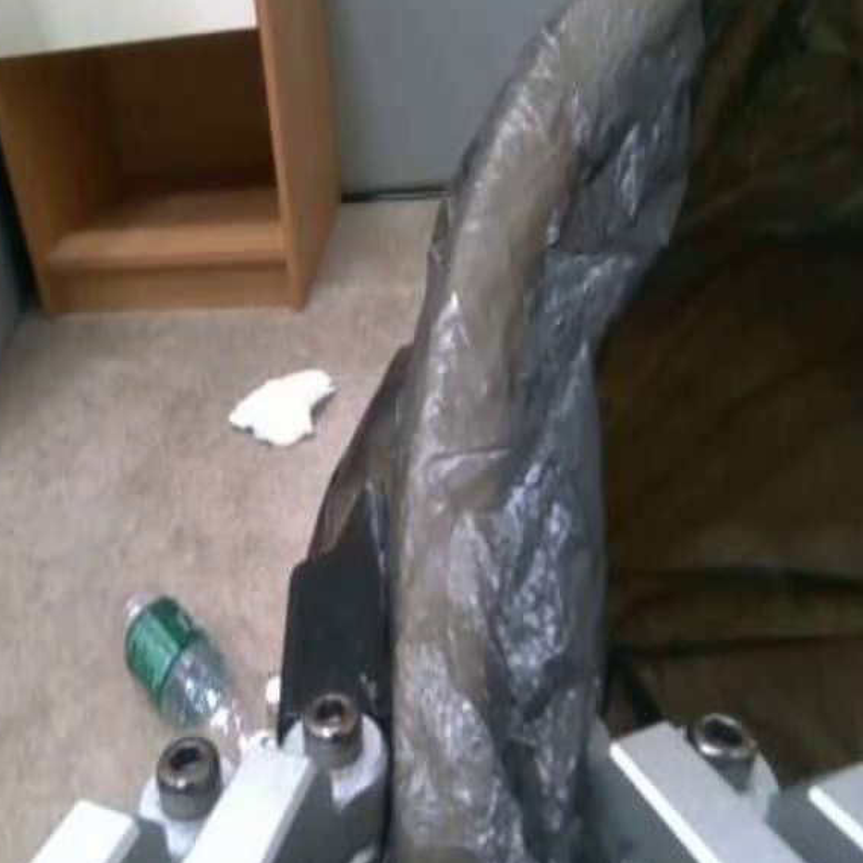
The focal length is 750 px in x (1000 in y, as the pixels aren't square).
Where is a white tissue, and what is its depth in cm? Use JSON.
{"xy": [281, 405], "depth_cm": 86.7}
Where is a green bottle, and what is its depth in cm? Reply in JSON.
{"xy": [176, 665], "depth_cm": 57.0}
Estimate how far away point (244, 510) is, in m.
0.764
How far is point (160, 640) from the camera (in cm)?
58.0
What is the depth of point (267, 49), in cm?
88.0
